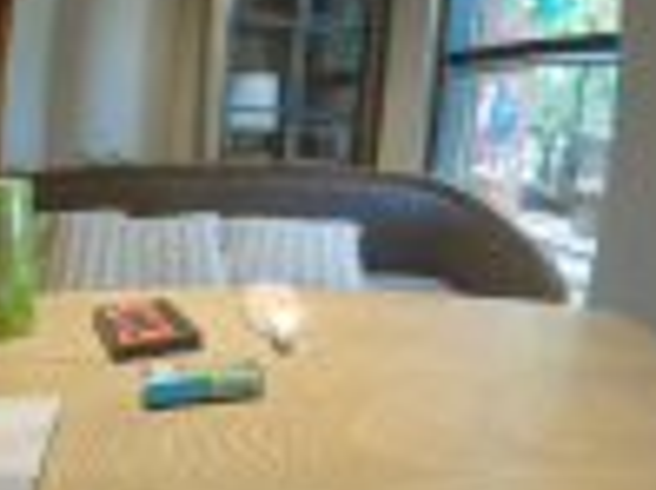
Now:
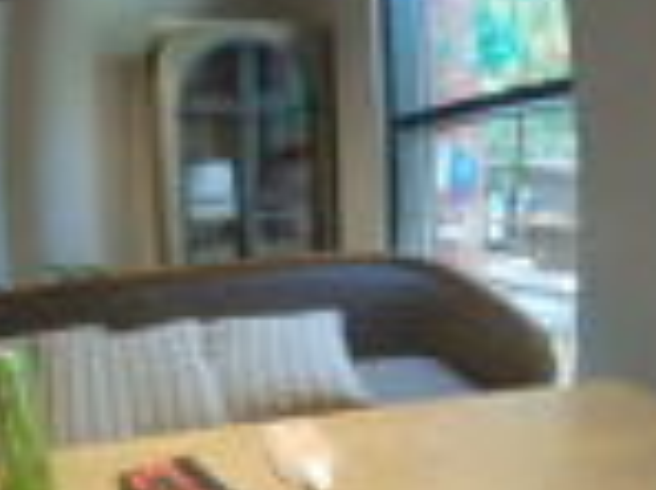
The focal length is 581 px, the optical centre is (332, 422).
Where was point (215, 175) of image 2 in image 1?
[260, 87]
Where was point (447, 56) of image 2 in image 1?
[504, 1]
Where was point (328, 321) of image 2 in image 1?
[345, 231]
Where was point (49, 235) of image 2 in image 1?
[88, 129]
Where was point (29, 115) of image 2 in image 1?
[82, 13]
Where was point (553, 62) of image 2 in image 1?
[604, 17]
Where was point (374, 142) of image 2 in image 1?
[421, 73]
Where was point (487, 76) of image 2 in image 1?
[540, 24]
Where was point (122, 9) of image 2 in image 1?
out of view
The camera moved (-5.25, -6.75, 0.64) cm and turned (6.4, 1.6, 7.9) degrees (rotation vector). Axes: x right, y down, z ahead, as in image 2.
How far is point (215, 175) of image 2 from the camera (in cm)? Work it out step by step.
Same point in image 1: (260, 87)
Lens distortion: too large to triangulate
Depth ~ 236.3 cm
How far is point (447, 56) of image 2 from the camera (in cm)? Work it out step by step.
Same point in image 1: (504, 1)
Lens distortion: too large to triangulate
Depth ~ 193.3 cm
